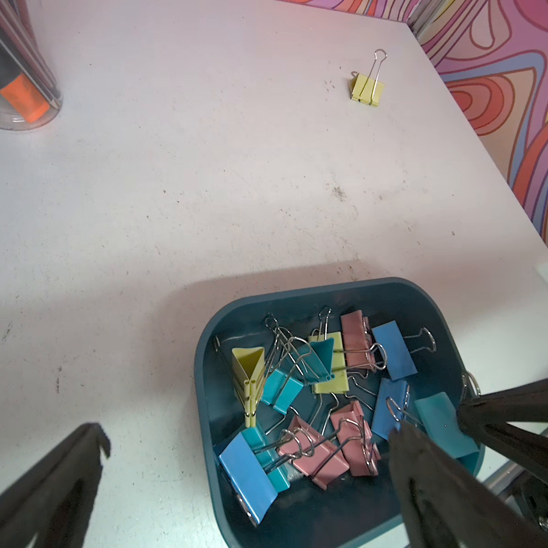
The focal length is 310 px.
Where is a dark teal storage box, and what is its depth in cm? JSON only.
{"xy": [313, 518], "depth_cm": 22.8}
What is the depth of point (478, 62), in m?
0.622
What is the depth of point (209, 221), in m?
0.327
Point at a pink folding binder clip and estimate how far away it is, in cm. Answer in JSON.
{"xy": [347, 419], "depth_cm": 25.6}
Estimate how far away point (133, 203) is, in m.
0.306
